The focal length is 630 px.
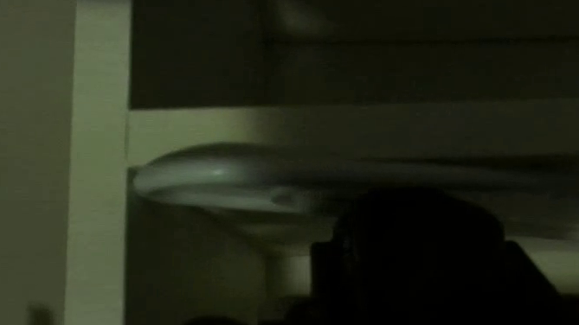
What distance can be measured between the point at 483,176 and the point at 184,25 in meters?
0.11

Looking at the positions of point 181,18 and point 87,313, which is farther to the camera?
point 181,18

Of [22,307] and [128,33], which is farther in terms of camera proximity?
[22,307]

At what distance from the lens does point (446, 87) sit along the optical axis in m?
0.55

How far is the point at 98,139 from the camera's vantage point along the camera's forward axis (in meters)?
0.15

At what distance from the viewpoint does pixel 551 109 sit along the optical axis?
0.15 metres

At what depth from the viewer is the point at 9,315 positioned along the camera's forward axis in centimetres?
58.0

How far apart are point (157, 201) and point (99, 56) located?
0.136ft

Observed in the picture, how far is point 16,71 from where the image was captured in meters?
0.60

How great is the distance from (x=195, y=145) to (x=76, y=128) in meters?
0.03

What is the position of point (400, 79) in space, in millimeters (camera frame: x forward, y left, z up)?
(551, -96, 72)

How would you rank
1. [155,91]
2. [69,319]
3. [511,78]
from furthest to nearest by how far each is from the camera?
[511,78]
[155,91]
[69,319]

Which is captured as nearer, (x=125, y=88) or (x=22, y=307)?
(x=125, y=88)

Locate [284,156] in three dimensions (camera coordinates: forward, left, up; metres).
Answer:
(0.147, 0.001, 0.001)

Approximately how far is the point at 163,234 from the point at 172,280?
0.02 m

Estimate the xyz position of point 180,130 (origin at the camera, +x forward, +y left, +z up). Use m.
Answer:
(0.152, 0.026, 0.007)

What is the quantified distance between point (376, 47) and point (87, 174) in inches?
17.22

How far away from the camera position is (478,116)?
151mm

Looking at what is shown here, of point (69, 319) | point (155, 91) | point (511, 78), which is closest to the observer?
point (69, 319)

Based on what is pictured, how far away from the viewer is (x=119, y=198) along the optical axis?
0.15 metres

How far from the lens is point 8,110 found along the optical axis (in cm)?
59.6

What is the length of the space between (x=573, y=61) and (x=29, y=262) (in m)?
0.52

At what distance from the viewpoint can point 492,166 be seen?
15.6 centimetres
